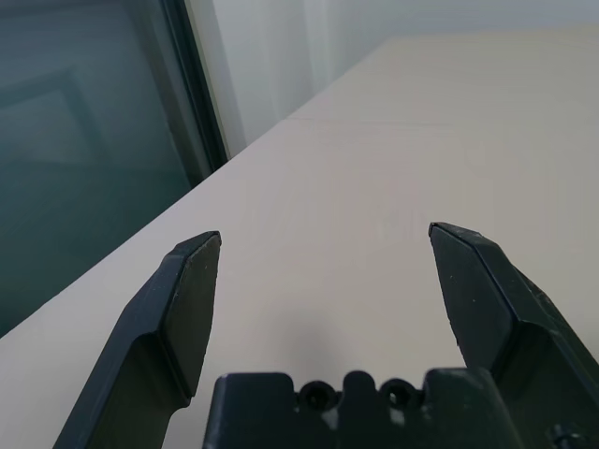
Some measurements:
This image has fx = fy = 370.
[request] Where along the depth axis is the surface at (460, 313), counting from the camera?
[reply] Around 10.2 centimeters.
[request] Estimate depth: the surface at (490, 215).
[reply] Around 29.8 centimeters.
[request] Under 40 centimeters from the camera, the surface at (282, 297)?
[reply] Yes
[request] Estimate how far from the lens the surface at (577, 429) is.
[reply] The camera is 6.1 centimeters from the surface at (577, 429).
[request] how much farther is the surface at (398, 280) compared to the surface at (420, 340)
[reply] Depth difference is 4.2 centimeters.
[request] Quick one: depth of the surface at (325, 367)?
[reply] 20.1 centimeters.
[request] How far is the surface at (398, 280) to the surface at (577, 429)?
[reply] About 19.0 centimeters, straight-line.
